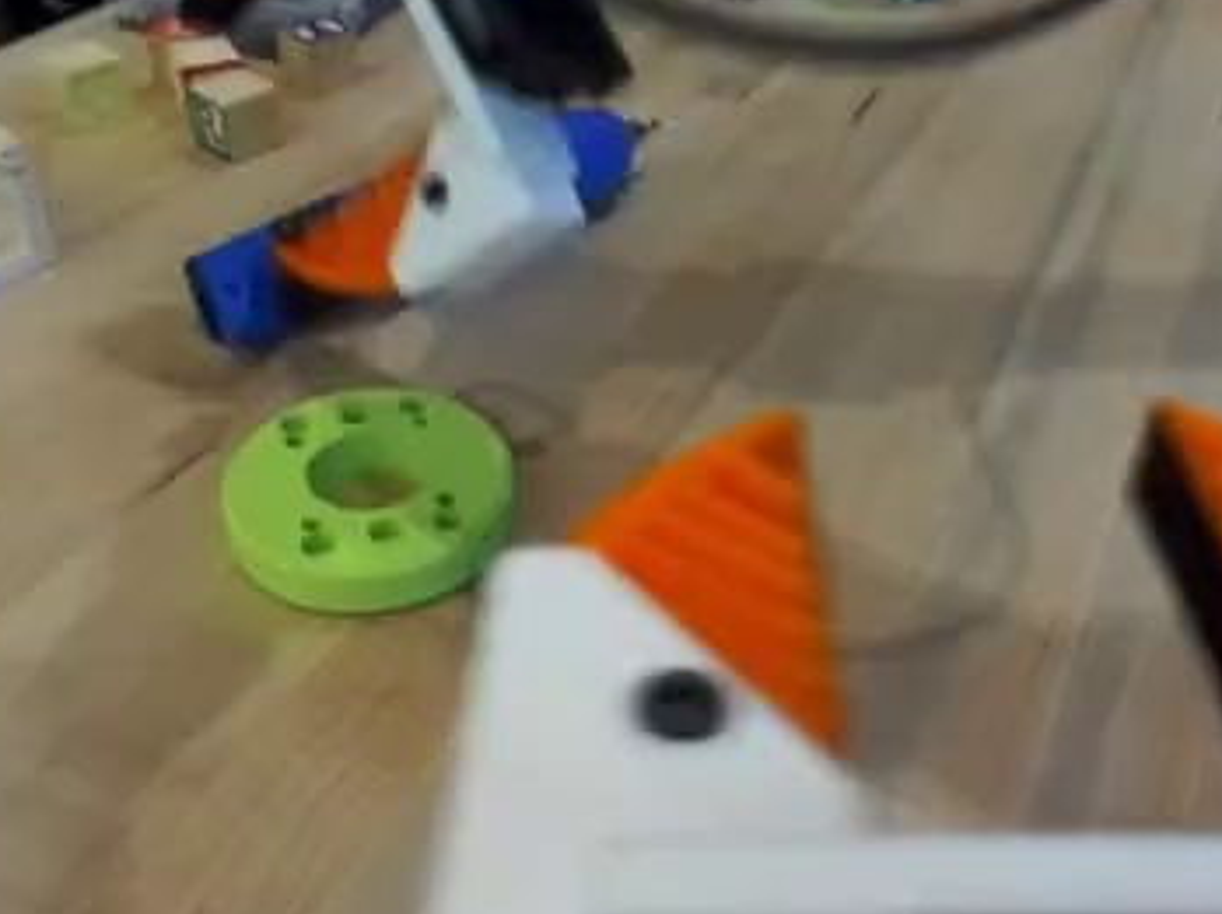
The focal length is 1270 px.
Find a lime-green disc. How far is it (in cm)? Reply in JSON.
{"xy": [372, 481], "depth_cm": 41.2}
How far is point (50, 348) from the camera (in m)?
0.47
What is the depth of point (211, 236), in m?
0.53
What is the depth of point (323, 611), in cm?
37.0
